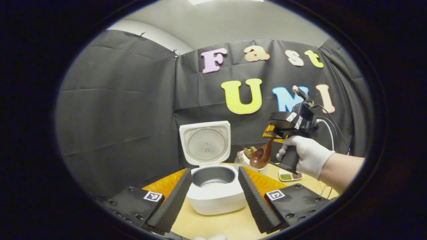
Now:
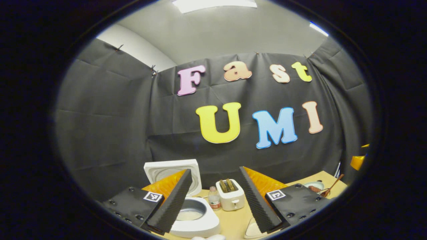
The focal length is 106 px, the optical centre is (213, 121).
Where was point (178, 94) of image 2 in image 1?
[203, 71]
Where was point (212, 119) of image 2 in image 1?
[236, 92]
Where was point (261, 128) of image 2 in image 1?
[280, 102]
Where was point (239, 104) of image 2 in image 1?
[260, 80]
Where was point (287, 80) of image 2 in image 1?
[301, 64]
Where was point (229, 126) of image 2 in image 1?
[251, 99]
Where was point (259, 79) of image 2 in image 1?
[276, 61]
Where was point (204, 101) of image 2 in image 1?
[228, 77]
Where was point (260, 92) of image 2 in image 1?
[278, 71]
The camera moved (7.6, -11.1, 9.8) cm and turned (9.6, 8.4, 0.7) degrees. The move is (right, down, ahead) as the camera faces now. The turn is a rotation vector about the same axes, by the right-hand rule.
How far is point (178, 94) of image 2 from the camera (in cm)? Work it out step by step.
Same point in image 1: (203, 71)
Lens distortion: too large to triangulate
Depth by eye ≈ 96.4 cm
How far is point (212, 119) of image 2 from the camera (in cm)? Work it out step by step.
Same point in image 1: (236, 92)
Lens distortion: too large to triangulate
Depth by eye ≈ 84.4 cm
